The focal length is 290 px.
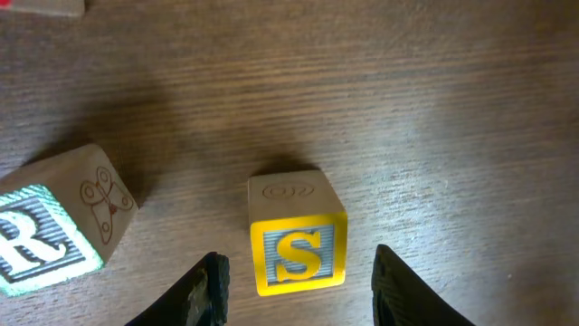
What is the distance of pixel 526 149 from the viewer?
12.7cm

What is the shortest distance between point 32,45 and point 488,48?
151mm

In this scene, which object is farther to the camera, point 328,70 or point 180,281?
point 328,70

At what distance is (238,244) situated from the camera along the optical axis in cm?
12.6

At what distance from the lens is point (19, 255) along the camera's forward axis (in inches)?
3.04

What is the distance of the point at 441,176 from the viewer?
0.126 metres

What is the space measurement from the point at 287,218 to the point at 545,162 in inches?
4.95

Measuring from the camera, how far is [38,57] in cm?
8.8

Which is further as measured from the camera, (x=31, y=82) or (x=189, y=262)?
(x=189, y=262)

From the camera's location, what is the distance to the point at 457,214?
0.447 feet

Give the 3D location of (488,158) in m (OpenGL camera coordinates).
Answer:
(0.086, 0.002, -0.126)

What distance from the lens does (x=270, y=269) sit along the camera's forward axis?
0.094 meters

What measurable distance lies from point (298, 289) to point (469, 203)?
91 mm

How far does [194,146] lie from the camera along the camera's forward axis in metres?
0.106

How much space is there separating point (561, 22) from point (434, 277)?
0.400 ft

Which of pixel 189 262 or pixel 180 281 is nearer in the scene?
pixel 180 281

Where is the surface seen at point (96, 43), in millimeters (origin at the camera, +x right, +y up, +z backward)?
(-59, 37, -89)
